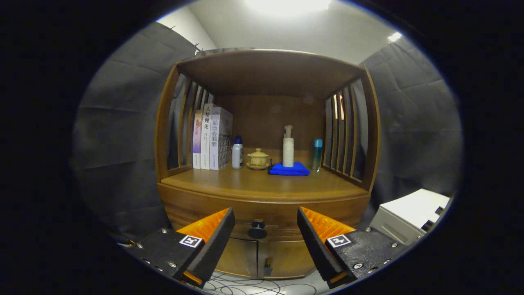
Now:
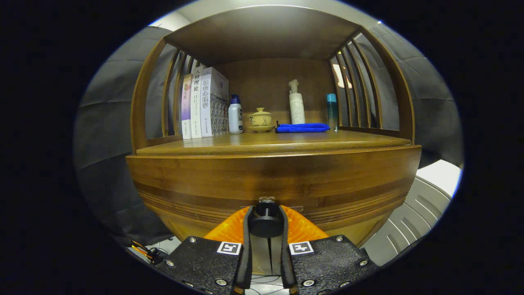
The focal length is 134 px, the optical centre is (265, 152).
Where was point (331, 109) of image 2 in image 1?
[317, 153]
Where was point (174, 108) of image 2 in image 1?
[187, 139]
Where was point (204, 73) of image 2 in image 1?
[214, 112]
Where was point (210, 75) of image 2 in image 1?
[219, 116]
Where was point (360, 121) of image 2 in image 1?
[338, 165]
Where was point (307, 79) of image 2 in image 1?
[302, 119]
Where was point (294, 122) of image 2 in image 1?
[284, 163]
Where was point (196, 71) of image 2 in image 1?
[207, 108]
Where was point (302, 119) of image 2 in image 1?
[291, 162]
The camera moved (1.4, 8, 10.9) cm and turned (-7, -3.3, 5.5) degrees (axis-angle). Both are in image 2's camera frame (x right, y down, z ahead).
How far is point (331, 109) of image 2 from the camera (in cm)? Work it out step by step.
In image 1: (317, 153)
Lens distortion: too large to triangulate
Estimated depth ~ 37.9 cm
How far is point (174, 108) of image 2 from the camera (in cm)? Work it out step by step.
In image 1: (187, 139)
Lens distortion: too large to triangulate
Estimated depth ~ 30.1 cm
